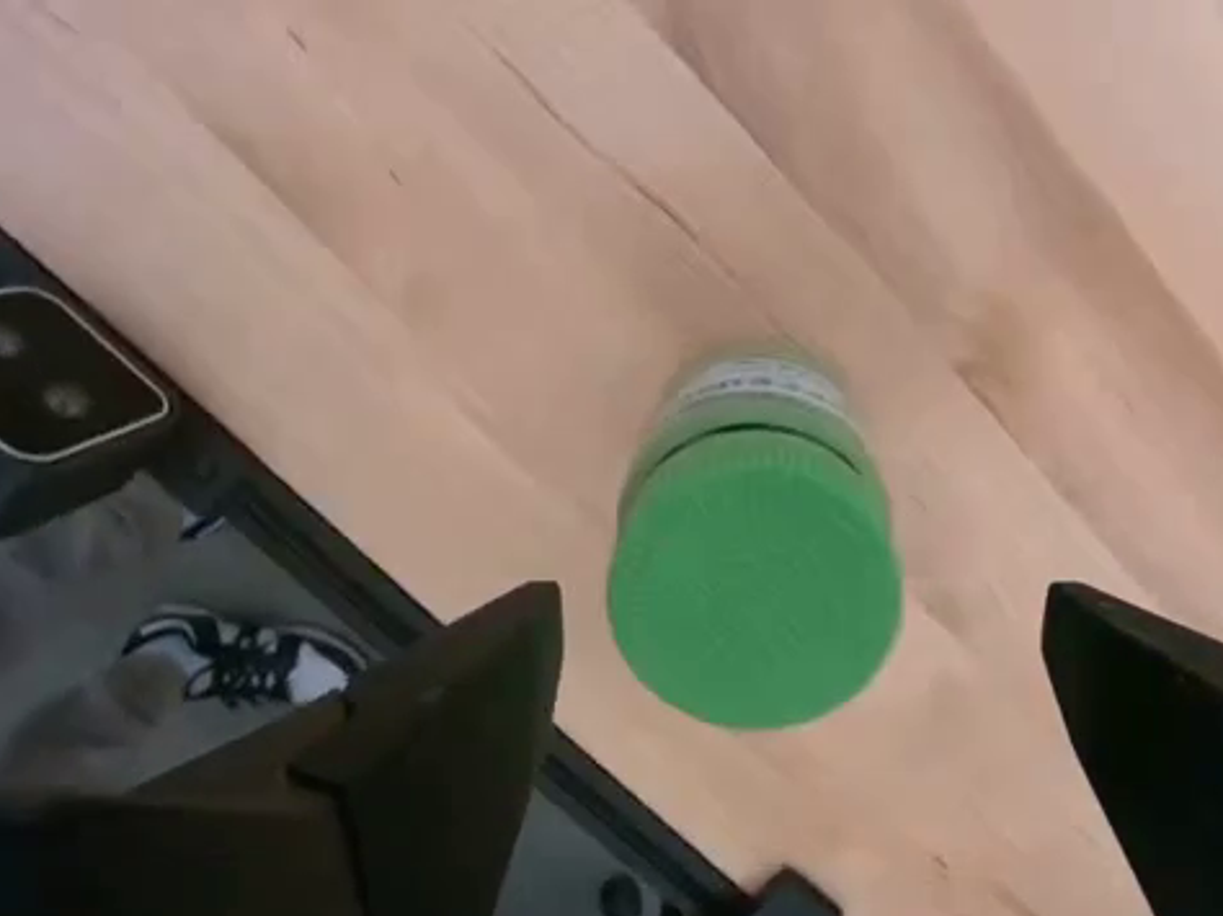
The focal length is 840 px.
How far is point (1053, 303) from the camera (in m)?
0.201
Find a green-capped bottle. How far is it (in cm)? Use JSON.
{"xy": [757, 568], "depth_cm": 12.1}
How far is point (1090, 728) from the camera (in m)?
0.095
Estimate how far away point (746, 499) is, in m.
0.119
